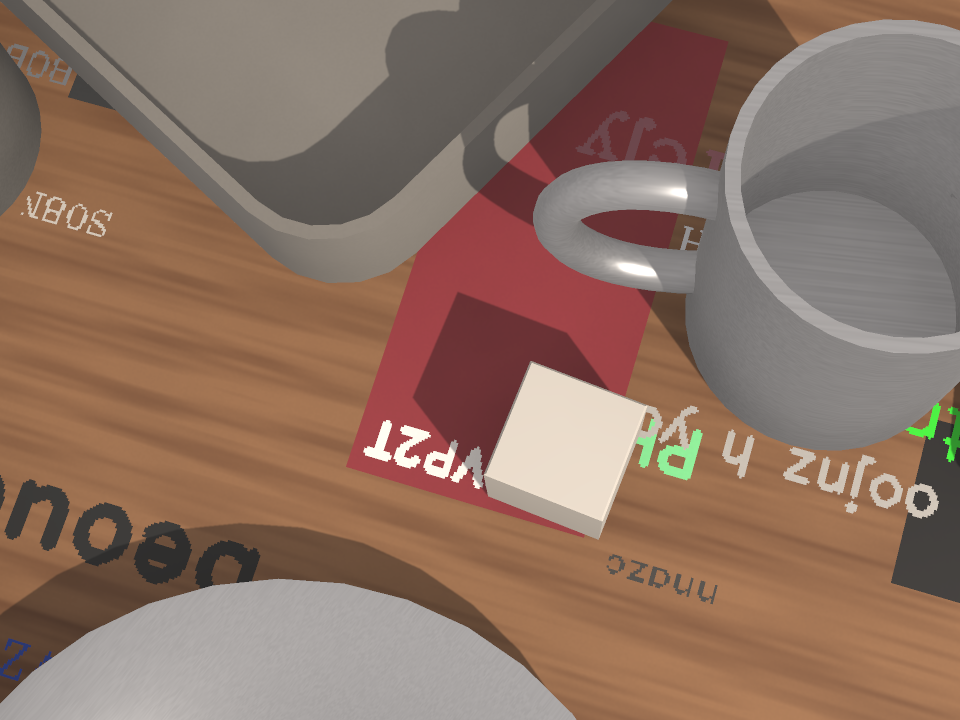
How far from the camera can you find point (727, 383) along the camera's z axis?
0.35 m

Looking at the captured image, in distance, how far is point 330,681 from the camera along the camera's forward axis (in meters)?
0.34

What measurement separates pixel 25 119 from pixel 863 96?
20.1cm

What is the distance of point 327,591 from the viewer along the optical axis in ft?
1.12

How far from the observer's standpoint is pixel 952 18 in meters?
0.39

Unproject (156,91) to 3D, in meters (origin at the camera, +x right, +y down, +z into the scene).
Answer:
(-0.082, -0.068, 0.392)

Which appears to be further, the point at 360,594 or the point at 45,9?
the point at 45,9

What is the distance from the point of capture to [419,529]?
36.4cm

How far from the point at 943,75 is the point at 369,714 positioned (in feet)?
0.60

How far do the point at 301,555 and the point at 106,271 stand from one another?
0.09 meters

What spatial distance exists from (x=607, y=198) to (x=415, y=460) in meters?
0.09

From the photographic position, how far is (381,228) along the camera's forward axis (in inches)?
13.87

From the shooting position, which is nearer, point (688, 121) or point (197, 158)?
point (197, 158)

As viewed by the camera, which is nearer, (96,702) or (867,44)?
(867,44)

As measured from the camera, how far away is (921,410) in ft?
1.12

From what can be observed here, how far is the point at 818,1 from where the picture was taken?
1.294ft

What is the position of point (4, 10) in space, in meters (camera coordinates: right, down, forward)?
(-0.124, -0.091, 0.403)
